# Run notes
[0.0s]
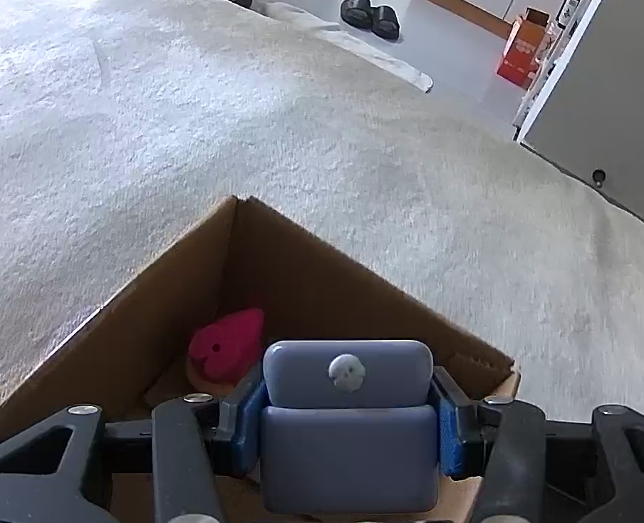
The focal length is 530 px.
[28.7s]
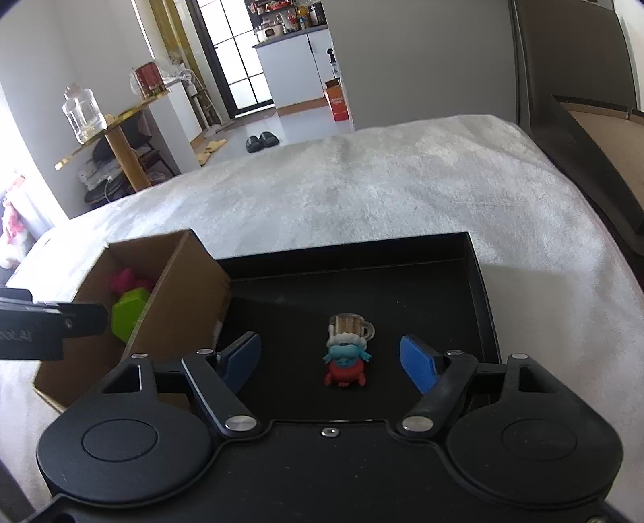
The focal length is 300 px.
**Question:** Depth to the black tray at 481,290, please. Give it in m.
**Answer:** ~0.211 meters.

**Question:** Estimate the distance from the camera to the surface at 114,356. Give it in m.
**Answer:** ~0.273 meters.

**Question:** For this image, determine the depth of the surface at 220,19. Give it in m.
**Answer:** ~2.124 meters.

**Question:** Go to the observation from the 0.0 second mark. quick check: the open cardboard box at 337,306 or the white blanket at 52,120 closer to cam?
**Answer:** The open cardboard box.

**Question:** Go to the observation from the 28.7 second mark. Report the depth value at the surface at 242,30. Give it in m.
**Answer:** ~2.228 meters.

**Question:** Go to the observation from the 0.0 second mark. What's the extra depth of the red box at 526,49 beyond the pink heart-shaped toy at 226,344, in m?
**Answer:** ~1.612 meters.

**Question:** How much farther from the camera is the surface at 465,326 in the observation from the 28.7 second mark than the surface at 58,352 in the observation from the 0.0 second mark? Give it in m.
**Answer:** 0.060 meters.

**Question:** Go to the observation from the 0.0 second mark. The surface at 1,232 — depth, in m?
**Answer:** ~0.301 meters.

